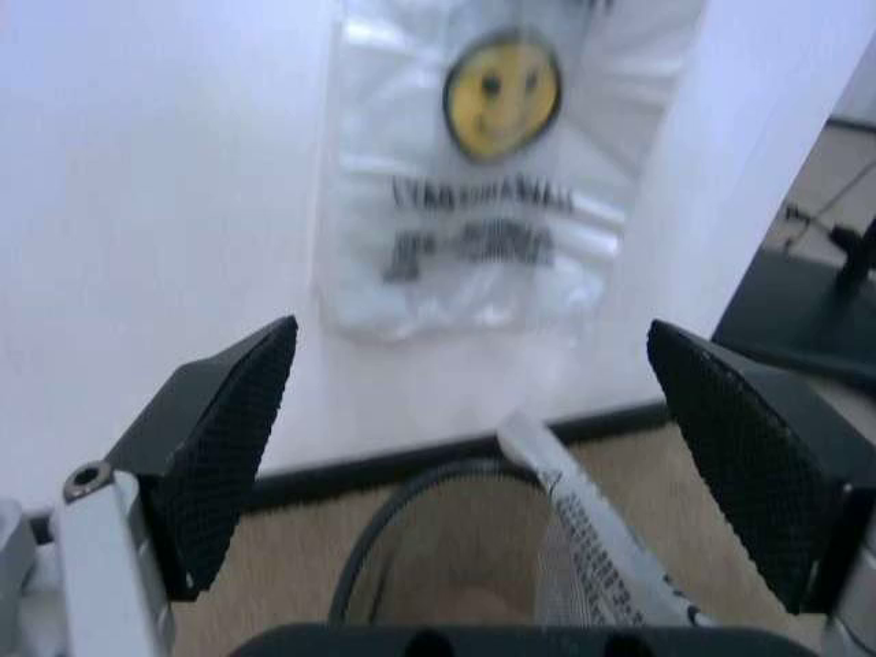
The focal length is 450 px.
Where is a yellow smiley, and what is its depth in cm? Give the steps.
Position in the image: (503, 85)
Opposite edges: (477, 44), (526, 143)
Size in the image = √((526 − 477)² + (143 − 44)²) = 110 px
Physical size ≈ 9.9 cm
Depth = focal length × physical size ÷ size in the image = 450 × 9.9 ÷ 110 = 40.5 cm
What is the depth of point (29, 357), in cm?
37.6
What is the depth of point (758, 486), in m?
0.087
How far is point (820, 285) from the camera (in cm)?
125.2
